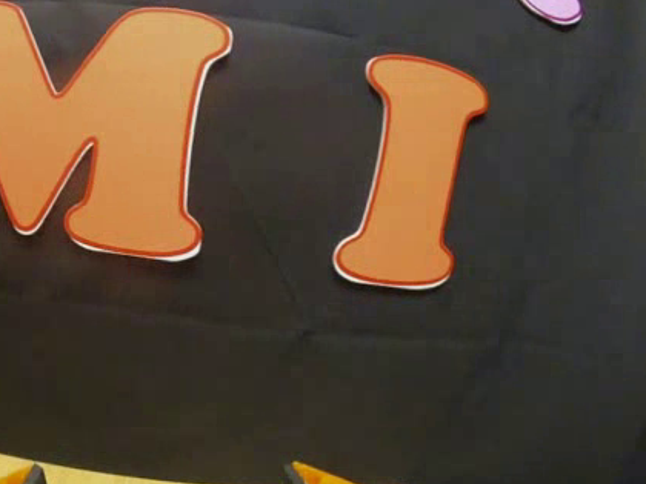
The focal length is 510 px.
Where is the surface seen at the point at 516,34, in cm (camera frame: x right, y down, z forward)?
(26.6, -28.5, 53.7)

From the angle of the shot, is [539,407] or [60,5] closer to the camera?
[60,5]

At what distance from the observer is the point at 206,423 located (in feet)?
1.804

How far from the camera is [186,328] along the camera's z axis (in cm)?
50.7

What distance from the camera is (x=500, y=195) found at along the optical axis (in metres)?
0.569

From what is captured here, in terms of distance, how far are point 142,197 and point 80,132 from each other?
0.097 m

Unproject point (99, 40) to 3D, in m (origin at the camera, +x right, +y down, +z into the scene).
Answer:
(-0.207, -0.233, 0.415)

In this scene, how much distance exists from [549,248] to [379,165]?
0.910 feet

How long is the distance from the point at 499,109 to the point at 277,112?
0.272m

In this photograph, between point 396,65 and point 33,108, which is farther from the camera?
point 396,65

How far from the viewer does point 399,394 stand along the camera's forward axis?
0.599m

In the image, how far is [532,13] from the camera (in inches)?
21.22

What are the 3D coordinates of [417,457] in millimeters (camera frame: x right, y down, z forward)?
(158, 339, 642)

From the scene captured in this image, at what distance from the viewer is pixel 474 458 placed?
2.182 feet

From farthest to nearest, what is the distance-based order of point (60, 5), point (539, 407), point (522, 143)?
point (539, 407)
point (522, 143)
point (60, 5)

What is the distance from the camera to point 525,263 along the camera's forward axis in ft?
1.964

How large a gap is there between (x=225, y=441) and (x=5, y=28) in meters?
0.608

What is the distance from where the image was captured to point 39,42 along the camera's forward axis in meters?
0.398

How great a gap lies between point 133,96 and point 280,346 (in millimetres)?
342

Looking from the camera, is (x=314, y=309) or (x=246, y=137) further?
(x=314, y=309)

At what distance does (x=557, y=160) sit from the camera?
0.583 meters

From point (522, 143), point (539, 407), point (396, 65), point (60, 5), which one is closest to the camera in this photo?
point (60, 5)

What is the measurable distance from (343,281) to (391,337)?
0.341 feet
